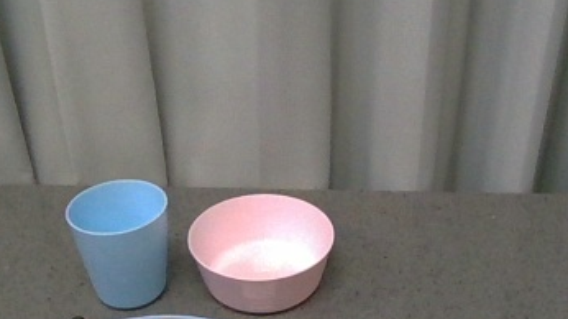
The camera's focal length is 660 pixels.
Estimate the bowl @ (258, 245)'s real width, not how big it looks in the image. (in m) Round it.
approx. 0.11 m
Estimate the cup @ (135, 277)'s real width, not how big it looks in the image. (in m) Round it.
approx. 0.07 m
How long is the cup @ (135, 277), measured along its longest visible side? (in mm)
approx. 103 mm
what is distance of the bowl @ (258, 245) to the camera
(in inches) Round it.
approx. 23 in
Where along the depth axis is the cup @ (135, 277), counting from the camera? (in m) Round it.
approx. 0.51 m
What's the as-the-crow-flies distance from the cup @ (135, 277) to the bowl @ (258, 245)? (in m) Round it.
approx. 0.12 m
